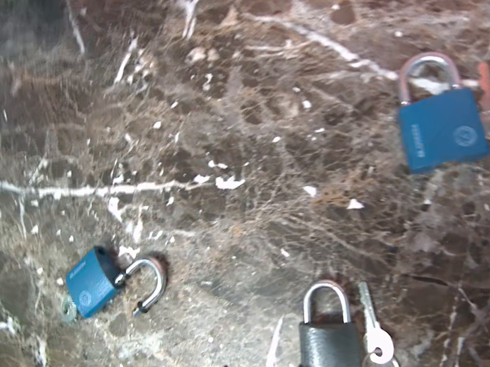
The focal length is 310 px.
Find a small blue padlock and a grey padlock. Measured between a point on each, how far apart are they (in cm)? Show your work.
Small blue padlock: at (440, 123), depth ~ 16.2 cm
Grey padlock: at (329, 341), depth ~ 16.7 cm
Difference in the image plane ~ 12.3 cm
Depth difference = 16.7 - 16.2 = 0.5 cm
Straight-line distance = sqrt(difference in the image plane**2 + depth difference**2) = sqrt(12.3**2 + 0.5**2) = 12.3 cm
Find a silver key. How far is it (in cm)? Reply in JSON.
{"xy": [379, 341], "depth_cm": 16.9}
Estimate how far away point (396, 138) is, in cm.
18.2
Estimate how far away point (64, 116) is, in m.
0.281
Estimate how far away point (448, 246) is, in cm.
16.5
